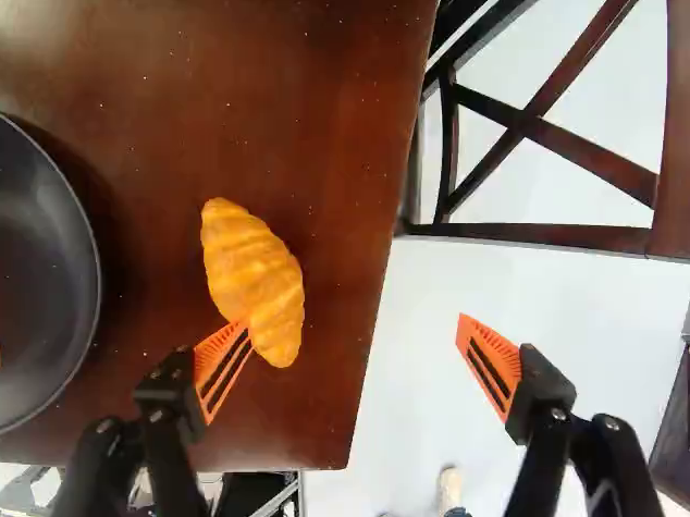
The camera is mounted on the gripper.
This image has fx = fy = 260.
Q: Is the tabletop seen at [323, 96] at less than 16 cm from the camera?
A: no
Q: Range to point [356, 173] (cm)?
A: Estimated at 24.2 cm.
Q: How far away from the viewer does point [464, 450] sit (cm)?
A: Estimated at 116.3 cm.
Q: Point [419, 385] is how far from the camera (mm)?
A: Close to 1090 mm.
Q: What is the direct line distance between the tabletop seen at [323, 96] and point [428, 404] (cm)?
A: Estimated: 123.4 cm.
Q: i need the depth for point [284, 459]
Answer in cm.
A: I'd say 24.8 cm.
